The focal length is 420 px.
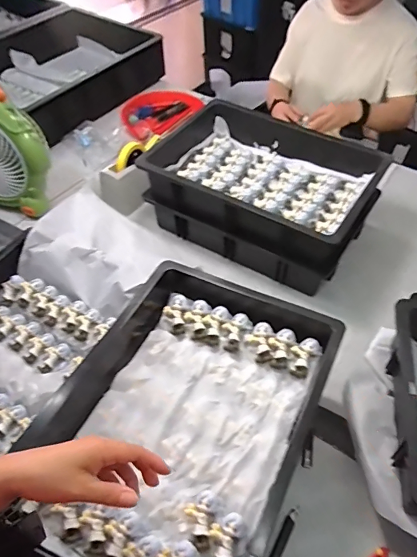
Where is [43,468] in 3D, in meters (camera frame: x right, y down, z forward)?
(-0.149, 0.172, 0.366)

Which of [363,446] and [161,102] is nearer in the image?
[363,446]

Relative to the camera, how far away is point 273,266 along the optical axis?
2.822ft

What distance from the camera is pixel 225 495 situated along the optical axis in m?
0.492

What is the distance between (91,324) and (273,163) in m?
0.572

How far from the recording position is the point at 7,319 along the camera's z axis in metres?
0.884

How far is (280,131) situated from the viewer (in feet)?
3.506

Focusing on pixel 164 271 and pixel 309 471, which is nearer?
pixel 309 471

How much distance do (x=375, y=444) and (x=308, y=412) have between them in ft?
0.389

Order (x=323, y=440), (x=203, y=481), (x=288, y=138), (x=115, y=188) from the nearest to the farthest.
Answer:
(x=203, y=481)
(x=323, y=440)
(x=288, y=138)
(x=115, y=188)

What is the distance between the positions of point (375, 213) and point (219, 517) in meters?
0.750

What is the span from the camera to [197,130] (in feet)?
3.663

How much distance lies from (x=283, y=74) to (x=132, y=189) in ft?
2.784

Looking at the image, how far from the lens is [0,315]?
0.898m

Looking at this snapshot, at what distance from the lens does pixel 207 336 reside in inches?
26.18

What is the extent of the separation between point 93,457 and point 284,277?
0.575 meters

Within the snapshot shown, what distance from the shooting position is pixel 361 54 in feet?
4.490

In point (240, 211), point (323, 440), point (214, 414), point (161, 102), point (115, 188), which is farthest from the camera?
point (161, 102)

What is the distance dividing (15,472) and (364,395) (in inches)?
17.59

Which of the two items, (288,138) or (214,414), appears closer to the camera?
(214,414)

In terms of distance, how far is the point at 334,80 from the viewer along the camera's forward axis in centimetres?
144.5

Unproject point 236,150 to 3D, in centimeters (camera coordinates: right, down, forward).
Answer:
(7.2, -31.4, 109.4)

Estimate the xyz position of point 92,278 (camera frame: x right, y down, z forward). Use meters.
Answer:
(-0.231, 0.003, 0.861)
